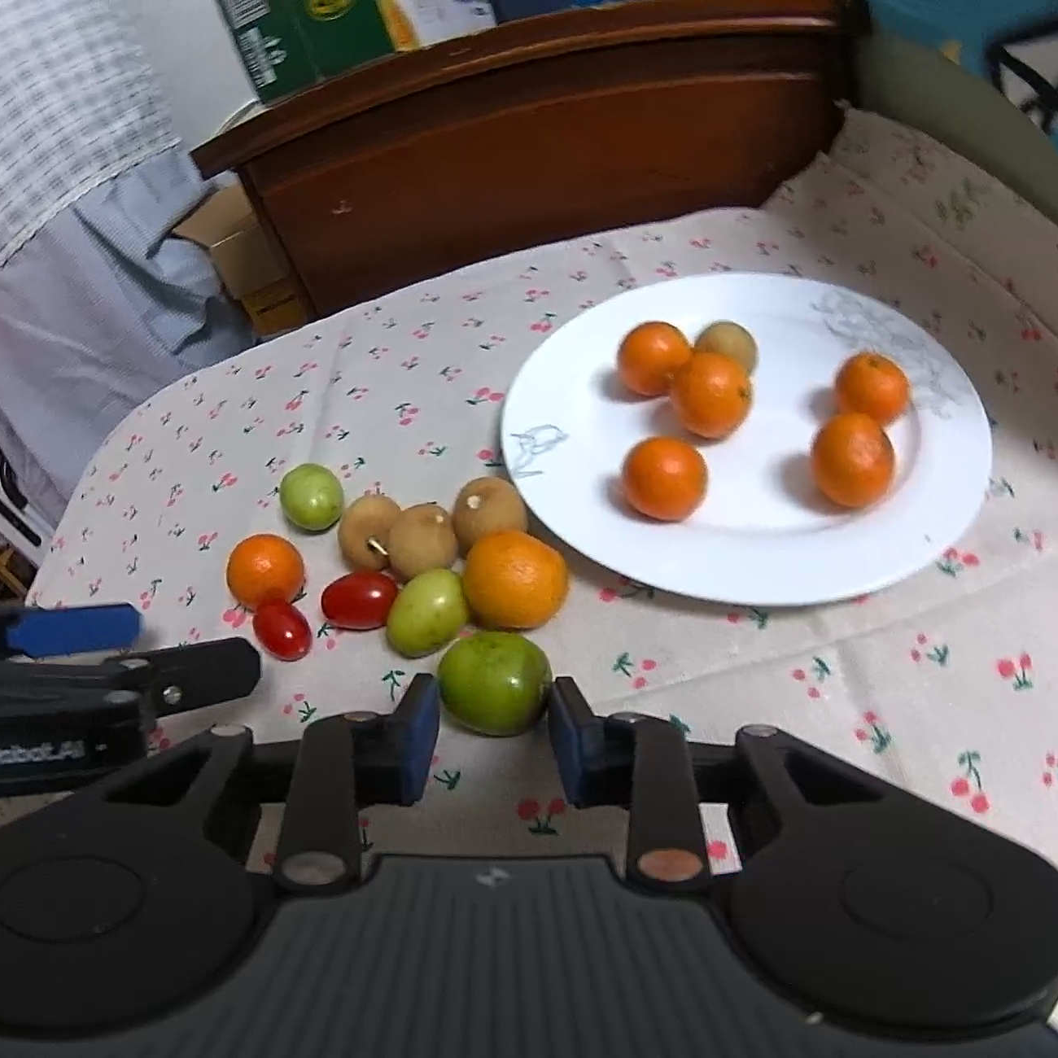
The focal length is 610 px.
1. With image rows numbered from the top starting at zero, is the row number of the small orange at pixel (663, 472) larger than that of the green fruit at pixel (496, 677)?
no
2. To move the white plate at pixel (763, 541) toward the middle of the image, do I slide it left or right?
left
